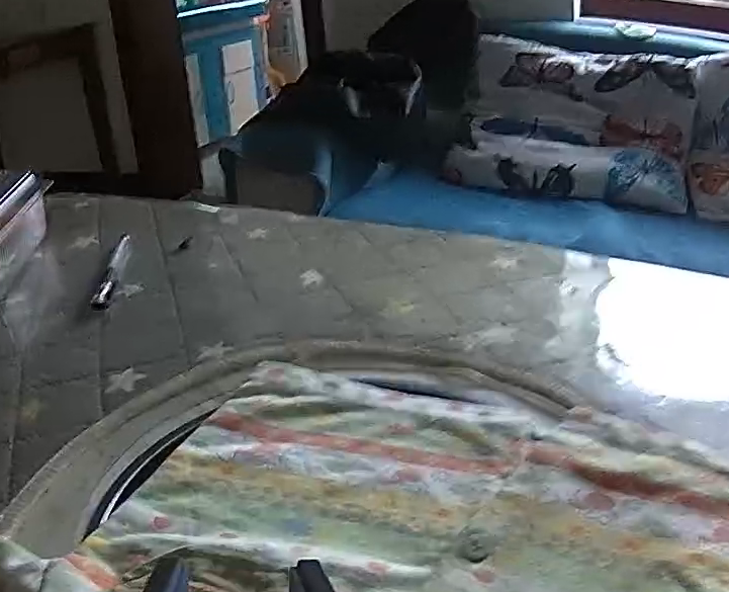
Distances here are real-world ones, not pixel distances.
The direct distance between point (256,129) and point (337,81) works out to 212 millimetres.
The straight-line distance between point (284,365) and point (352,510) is 127 millimetres.
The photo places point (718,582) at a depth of 276 millimetres.
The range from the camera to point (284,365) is 444 millimetres.
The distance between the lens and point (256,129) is 1608 millimetres.
